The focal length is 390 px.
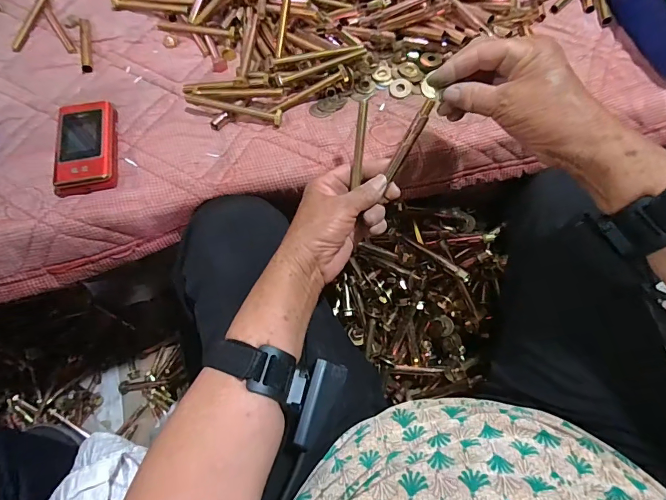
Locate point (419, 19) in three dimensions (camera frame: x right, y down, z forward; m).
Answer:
(0.102, -0.272, 0.455)

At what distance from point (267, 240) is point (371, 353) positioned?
231 millimetres

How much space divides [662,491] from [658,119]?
1.272 ft

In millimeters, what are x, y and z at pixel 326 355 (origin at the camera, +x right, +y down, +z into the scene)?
(-7, 107, 392)

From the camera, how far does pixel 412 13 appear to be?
457 millimetres

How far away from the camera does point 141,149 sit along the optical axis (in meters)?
0.42

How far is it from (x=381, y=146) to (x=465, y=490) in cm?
32.1

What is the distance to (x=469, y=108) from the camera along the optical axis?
320 millimetres

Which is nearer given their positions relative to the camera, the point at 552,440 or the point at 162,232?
the point at 552,440

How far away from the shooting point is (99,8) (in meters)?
0.51

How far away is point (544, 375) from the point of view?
383mm

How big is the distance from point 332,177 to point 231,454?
0.24 metres

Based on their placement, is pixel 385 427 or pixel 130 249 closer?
pixel 385 427

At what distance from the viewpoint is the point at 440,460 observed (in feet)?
0.94

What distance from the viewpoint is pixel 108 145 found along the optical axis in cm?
39.9

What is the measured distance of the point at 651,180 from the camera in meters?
0.26

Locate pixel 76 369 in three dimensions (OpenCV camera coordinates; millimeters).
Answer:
(-503, 234, 756)

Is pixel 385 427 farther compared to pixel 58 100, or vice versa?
pixel 58 100

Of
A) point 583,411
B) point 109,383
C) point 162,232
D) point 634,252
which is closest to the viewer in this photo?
point 634,252

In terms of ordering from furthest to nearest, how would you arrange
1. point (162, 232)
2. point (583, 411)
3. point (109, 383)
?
point (109, 383) → point (162, 232) → point (583, 411)

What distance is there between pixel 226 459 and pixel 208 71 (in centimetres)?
41.9

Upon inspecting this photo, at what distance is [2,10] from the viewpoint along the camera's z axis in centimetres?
51.1

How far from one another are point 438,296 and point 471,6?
1.126 feet
